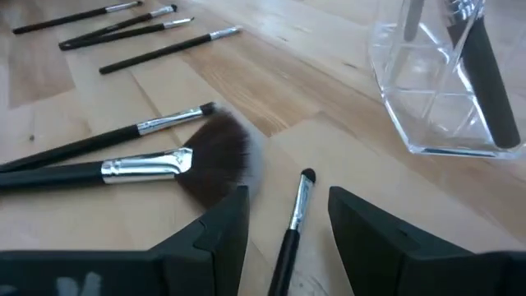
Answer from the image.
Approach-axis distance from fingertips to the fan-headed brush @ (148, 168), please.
2.7 cm
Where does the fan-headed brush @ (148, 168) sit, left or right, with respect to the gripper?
left
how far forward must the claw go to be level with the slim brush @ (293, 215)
0.6 cm
